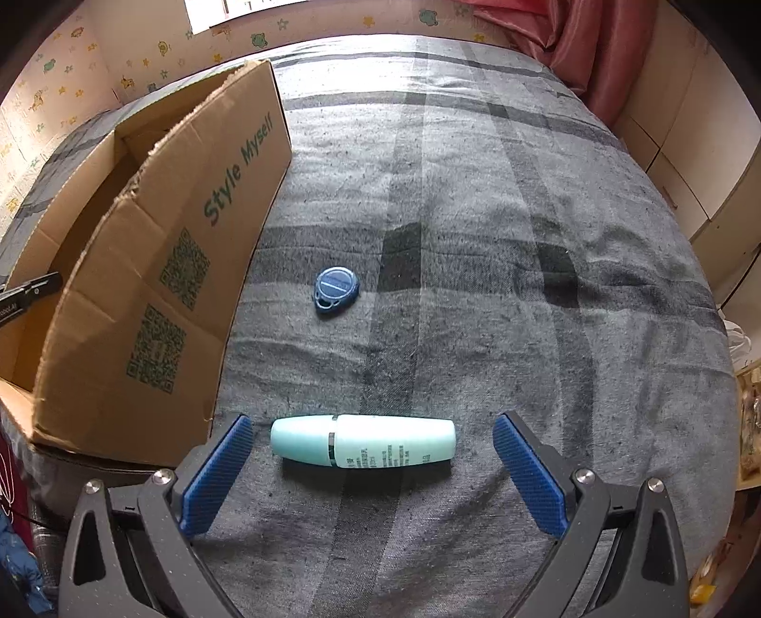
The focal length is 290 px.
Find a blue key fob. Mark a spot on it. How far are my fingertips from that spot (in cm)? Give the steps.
Where the fingertips would meet: at (378, 410), depth: about 12.9 cm
Blue key fob: at (336, 286), depth: about 17.7 cm
Forward = object depth - fingertip depth = 17.7 - 12.9 = 4.8 cm
Right of the fingertips: about -2.5 cm
Down from the fingertips: about -6.3 cm
Distance = sqrt(forward^2 + right^2 + down^2) = sqrt(4.8^2 + (-2.5)^2 + (-6.3)^2) = 8.3 cm
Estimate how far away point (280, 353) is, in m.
0.163
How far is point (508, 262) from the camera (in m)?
0.181
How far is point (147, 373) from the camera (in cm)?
9.8
